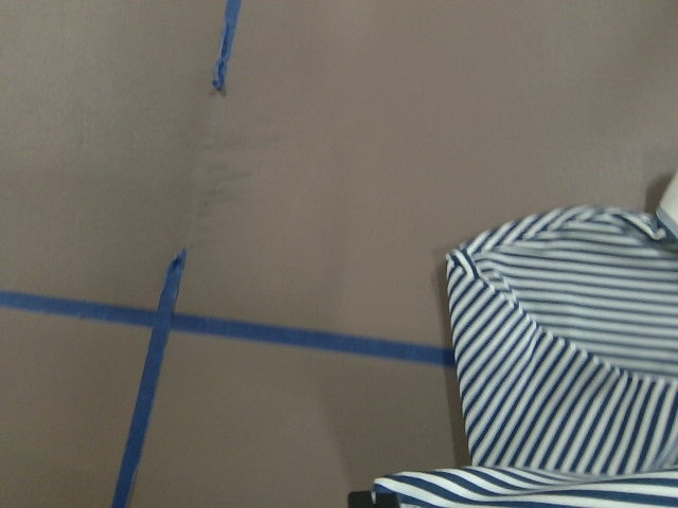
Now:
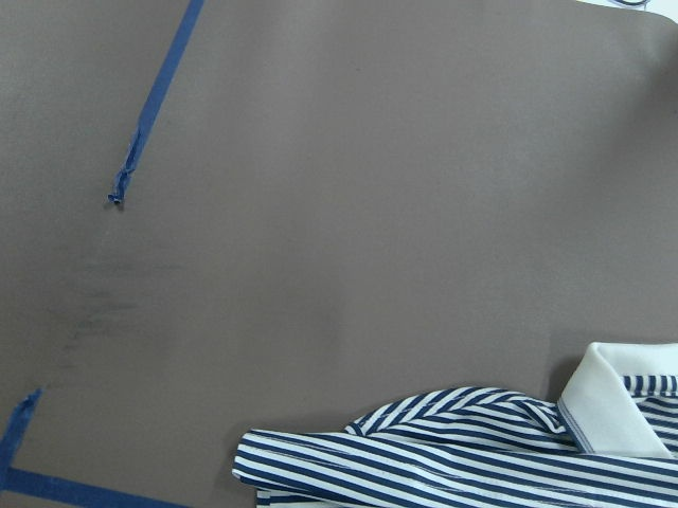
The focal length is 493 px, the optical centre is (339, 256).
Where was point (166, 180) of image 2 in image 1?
[258, 63]
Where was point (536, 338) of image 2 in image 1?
[629, 158]
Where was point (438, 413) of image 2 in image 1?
[536, 234]
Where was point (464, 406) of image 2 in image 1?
[562, 225]
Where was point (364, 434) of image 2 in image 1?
[471, 256]
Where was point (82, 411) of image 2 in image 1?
[221, 262]
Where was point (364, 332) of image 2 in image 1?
[458, 172]
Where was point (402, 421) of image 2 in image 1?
[504, 244]
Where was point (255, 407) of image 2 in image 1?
[367, 246]
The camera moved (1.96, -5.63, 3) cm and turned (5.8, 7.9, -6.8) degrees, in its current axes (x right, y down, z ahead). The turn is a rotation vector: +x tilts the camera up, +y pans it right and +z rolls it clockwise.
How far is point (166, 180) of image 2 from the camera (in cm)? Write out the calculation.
Match in image 1: (258, 63)
Lens distortion: small
Without the rotation = (258, 63) rotated by (-5.8, -7.9, 6.8) degrees = (211, 102)
Shift in y = 102 − 180 = -78 px
Pixels from centre = 102 − 256 = -154 px
Depth = (focal length × move down − pixels from centre × move ahead) / shift = (493 × (-5.63) − (-154) × 3) / (-78) = (-2775.59 − (-462)) / (-78) = -2313.59 / (-78) = 29.7 cm
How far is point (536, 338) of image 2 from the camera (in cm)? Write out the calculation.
Match in image 1: (629, 158)
Lens distortion: small
Without the rotation = (629, 158) rotated by (-5.8, -7.9, 6.8) degrees = (547, 242)
Shift in y = 242 − 338 = -96 px
Pixels from centre = 242 − 256 = -14 px
Depth = (focal length × move down − pixels from centre × move ahead) / shift = (493 × (-5.63) − (-14) × 3) / (-96) = (-2775.59 − (-42)) / (-96) = -2733.59 / (-96) = 28.5 cm
